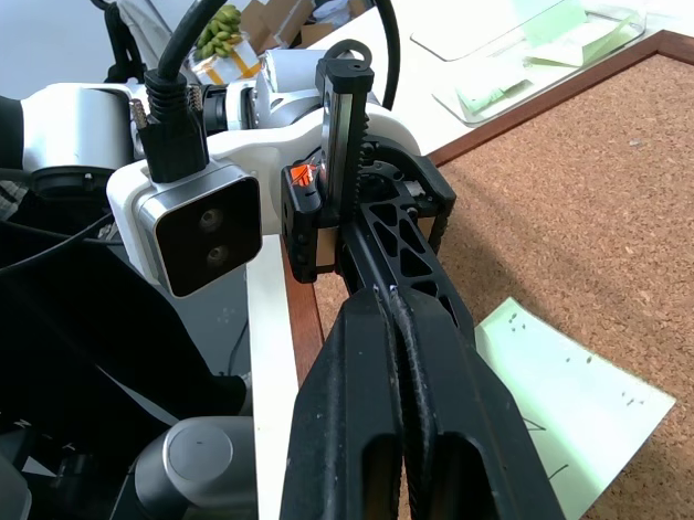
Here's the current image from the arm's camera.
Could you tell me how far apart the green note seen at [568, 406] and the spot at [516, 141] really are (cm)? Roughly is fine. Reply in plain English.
Close to 26 cm.

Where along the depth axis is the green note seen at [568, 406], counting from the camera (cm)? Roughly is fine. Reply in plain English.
Around 11 cm.

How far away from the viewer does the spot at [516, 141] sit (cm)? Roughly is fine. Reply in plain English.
Looks like 32 cm.

